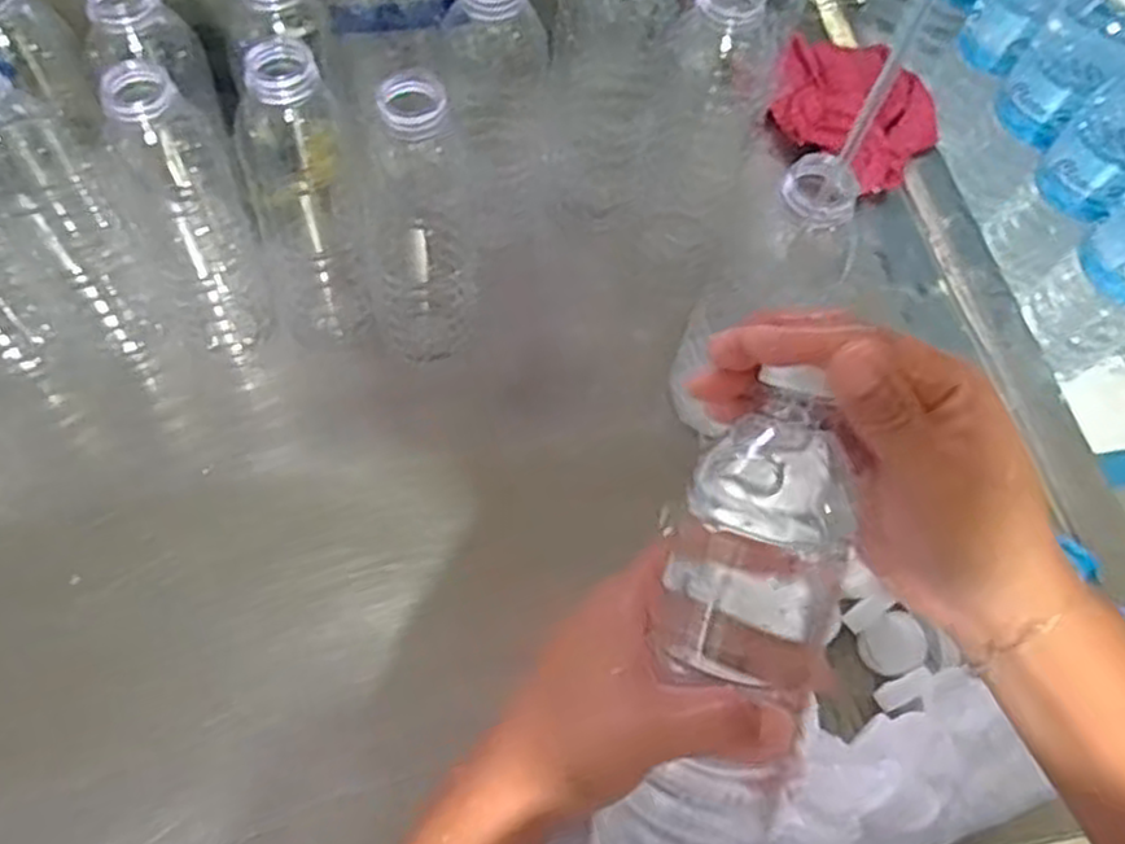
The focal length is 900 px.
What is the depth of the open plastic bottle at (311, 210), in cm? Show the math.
Opposite edges: (265, 40), (339, 344)
Actual size: about 17.4 cm
Size in the image = sqrt((339 - 265)^2 + (344 - 40)^2) = 313 px
Distance = focal length * actual size / size in the image = 900 * 17.4 / 313 = 50.0 cm
